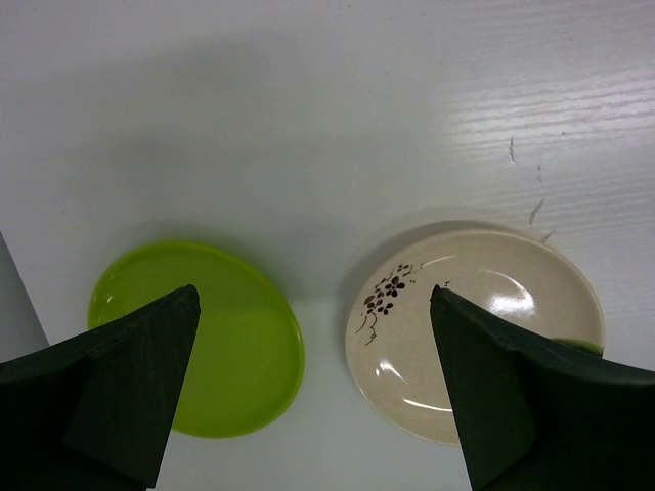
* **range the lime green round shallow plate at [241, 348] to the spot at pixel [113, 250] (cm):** 10.9
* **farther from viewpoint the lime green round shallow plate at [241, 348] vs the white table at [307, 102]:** lime green round shallow plate
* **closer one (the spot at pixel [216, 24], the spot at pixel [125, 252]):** spot at pixel [216, 24]
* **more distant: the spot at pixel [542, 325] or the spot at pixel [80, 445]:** spot at pixel [542, 325]
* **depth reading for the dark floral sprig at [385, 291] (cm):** 24.8
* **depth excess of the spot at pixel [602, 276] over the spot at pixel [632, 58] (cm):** 3.6
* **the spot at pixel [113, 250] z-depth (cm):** 27.0
